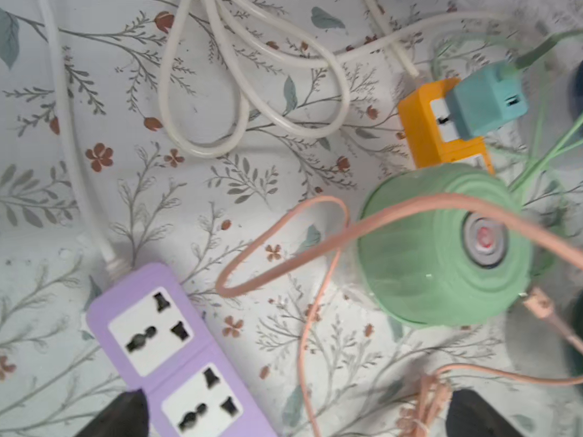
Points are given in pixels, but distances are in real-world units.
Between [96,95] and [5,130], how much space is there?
0.054 m

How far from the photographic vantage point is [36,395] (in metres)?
0.210

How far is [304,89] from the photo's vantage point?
278mm

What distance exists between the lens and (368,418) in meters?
0.258

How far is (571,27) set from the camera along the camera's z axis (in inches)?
14.86

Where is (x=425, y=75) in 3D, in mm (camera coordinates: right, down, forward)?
(119, -120, 312)

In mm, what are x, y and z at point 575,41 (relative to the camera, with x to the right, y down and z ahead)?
(312, -183, 376)

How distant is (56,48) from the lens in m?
0.234

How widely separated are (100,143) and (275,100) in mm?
122

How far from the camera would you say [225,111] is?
0.260 m

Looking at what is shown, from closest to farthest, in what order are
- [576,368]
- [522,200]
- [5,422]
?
[5,422], [576,368], [522,200]

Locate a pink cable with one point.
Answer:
(419, 206)

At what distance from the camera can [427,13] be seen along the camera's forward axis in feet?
1.061

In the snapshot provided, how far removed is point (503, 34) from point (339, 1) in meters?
0.177

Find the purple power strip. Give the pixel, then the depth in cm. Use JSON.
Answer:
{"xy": [195, 388], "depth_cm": 21.0}

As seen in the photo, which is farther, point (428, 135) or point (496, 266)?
point (428, 135)

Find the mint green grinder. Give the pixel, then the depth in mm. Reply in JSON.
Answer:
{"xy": [441, 243], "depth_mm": 166}

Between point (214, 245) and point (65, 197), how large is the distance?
0.093 m

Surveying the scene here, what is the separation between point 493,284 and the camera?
0.555 ft

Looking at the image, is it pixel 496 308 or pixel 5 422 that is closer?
pixel 496 308
